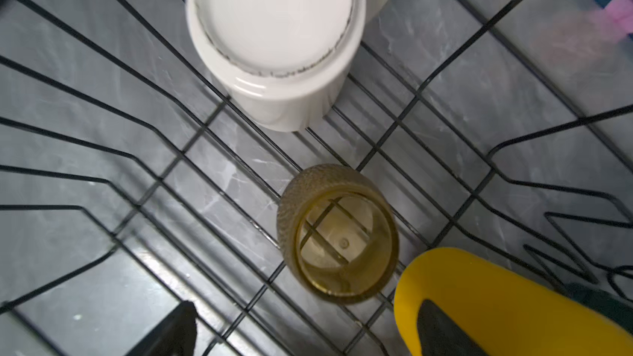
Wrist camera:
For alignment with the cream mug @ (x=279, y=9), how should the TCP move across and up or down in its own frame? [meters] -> It's 0.01 m left and 0.10 m up.
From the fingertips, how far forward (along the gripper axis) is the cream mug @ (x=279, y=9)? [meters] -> Estimated 0.07 m.
